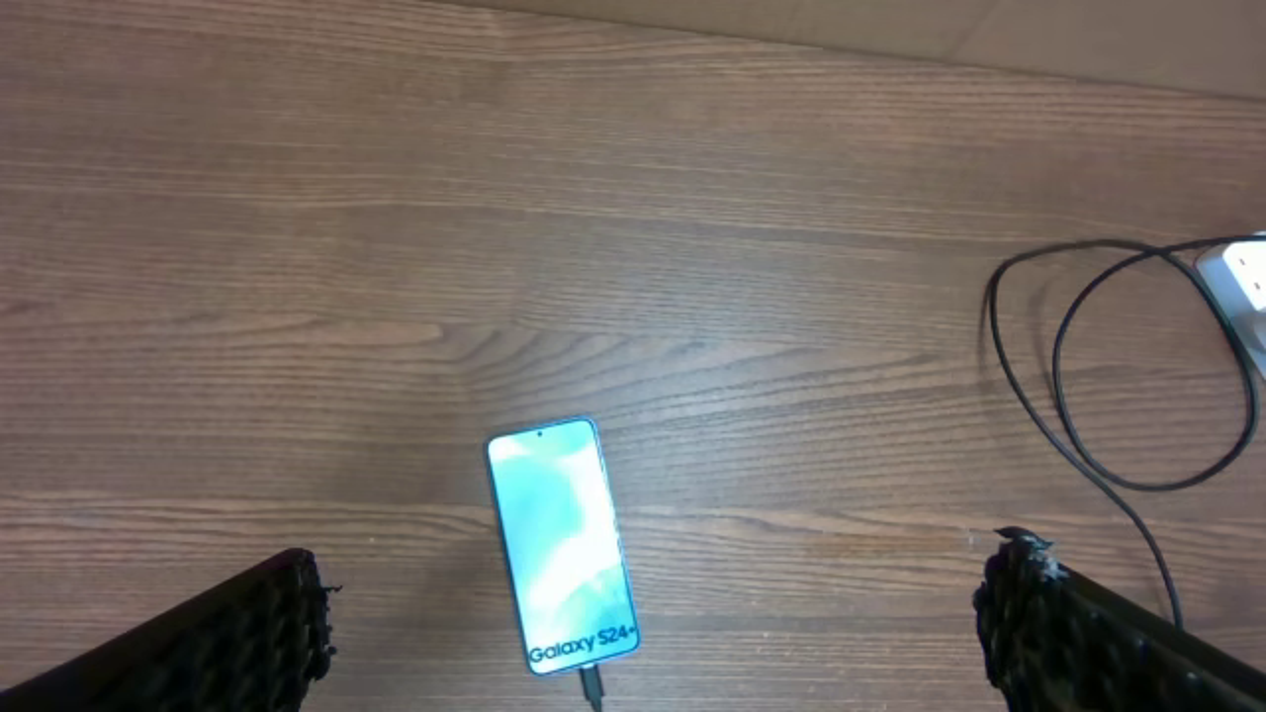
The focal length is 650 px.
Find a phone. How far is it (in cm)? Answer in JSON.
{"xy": [546, 471], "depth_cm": 43.3}
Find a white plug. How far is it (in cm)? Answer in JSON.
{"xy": [1229, 266], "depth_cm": 51.9}
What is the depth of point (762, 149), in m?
0.509
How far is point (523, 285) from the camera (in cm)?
46.3
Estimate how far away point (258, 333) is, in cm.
43.2
